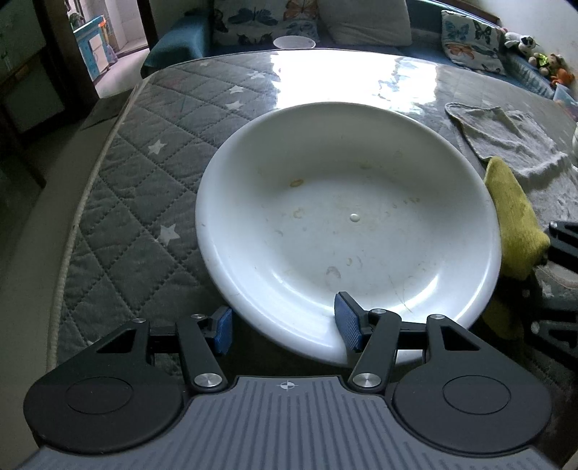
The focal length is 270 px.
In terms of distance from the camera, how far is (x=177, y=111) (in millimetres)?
307

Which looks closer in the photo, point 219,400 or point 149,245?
point 219,400

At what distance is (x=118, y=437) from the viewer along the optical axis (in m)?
0.04

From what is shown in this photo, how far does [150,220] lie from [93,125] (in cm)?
196.4

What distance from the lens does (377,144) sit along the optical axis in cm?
23.6

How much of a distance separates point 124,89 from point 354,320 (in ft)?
8.16

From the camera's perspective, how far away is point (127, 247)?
0.20 metres

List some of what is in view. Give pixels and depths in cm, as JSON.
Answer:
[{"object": "small white cup", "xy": [294, 42], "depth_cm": 105.2}, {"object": "quilted table", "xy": [137, 188], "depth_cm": 23.7}, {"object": "grey-white towel", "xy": [506, 141], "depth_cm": 28.6}, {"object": "wide white bowl", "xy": [346, 216], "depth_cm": 21.0}, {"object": "yellow cloth", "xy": [512, 213], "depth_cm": 14.3}]

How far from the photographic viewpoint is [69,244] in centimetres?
20.5

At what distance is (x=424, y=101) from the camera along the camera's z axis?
0.32 m

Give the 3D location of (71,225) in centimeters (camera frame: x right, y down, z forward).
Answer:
(-22.7, -1.3, 21.6)

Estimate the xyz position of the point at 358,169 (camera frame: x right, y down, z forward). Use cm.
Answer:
(6.5, -6.2, 23.6)

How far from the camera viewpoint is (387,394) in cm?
5.5

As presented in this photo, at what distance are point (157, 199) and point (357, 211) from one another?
7.00 inches

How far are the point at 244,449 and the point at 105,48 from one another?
3.52m

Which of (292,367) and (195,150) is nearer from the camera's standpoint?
(292,367)

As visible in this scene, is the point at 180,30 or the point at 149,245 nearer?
the point at 149,245

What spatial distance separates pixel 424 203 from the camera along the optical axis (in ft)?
0.71
